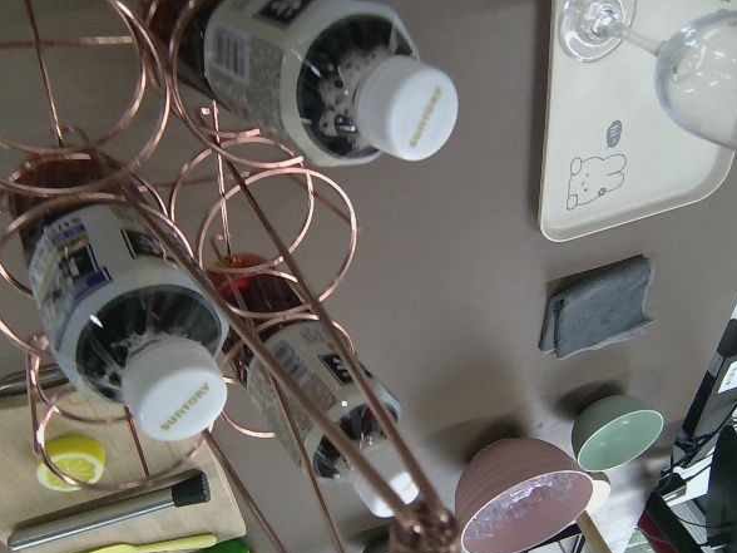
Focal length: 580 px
- Give me the depth of pixel (x=394, y=92).
(A) 42.2 cm
(B) 22.2 cm
- (B)
- Is pixel (x=540, y=93) less than 40 cm from the camera?
(A) Yes
(B) No
- (B)
- Please tell me the depth of pixel (x=318, y=248) as seen from the camera.
(A) 53.3 cm
(B) 110.7 cm
(C) 229.7 cm
- (A)
- Would pixel (x=628, y=217) be farther from the viewpoint than pixel (x=589, y=370)?
(A) No
(B) Yes
- (A)
- How far is pixel (x=540, y=93) away from pixel (x=167, y=169)?
(A) 19.4 cm
(B) 31.6 cm
(C) 12.0 cm
(D) 7.4 cm
- (B)
